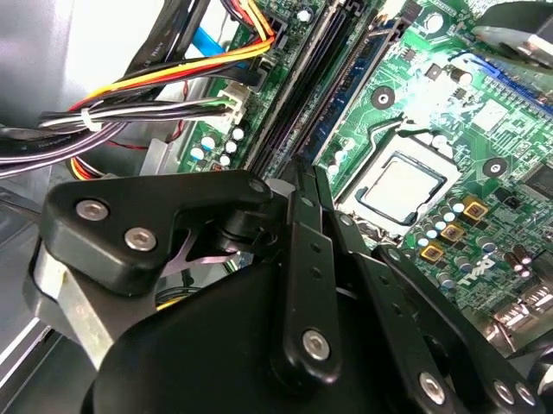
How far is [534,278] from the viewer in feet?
0.71

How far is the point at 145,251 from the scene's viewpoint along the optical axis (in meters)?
0.07

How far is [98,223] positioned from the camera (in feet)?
0.24

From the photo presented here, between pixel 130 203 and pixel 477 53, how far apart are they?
0.505 ft

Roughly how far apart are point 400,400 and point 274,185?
0.09 m

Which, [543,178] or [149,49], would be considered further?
[543,178]

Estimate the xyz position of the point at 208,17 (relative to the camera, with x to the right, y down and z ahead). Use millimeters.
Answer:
(-34, -94, 172)

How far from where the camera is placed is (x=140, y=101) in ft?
0.45

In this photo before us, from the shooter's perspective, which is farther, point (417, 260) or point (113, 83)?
point (417, 260)

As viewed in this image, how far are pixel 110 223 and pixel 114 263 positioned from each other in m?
0.01

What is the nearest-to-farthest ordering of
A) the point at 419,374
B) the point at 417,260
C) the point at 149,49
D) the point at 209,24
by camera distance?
the point at 419,374 → the point at 149,49 → the point at 209,24 → the point at 417,260

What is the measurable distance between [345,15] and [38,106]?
0.640 ft

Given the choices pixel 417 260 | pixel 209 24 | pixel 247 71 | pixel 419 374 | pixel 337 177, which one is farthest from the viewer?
pixel 417 260

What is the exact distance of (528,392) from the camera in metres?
0.08

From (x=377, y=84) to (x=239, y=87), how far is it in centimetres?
6.8

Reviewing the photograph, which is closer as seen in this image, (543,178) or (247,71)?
(247,71)

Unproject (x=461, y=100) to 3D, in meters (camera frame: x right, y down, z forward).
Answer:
(0.093, -0.052, 0.170)

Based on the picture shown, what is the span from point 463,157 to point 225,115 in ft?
0.42

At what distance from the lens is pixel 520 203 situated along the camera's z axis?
186 millimetres

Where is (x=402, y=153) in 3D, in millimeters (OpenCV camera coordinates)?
(68, -27, 183)

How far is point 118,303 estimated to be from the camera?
2.83 inches

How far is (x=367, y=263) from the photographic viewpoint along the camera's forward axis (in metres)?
0.10

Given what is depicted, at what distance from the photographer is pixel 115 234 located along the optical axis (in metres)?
0.07
